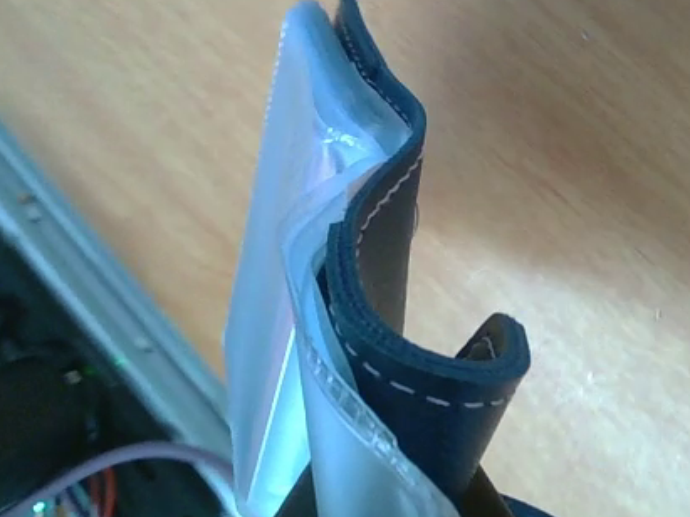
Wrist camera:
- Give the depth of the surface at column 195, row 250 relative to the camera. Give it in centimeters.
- Roughly 29.2 cm from the viewpoint.
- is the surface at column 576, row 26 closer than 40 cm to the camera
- Yes
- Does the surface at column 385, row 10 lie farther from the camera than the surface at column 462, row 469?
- Yes
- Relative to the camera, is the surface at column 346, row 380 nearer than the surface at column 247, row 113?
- Yes
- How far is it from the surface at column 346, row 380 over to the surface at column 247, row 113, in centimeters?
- My estimate is 21.1 cm.
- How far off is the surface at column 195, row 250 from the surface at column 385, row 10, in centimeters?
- Approximately 13.4 cm.
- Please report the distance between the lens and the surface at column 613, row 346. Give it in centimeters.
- Roughly 20.2 cm.
